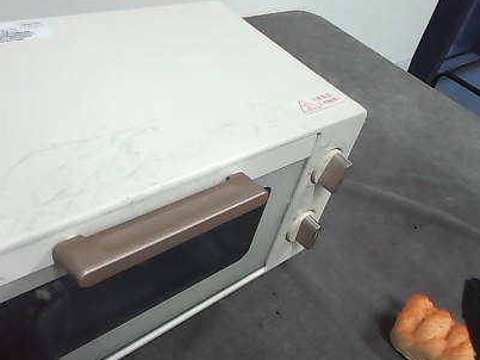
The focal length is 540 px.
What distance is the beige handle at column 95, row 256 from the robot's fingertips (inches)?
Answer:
7.2 in
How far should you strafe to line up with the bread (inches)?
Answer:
right by 5.8 in
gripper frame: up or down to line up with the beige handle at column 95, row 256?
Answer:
down
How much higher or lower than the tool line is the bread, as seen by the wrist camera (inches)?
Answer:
down by 10.0 in
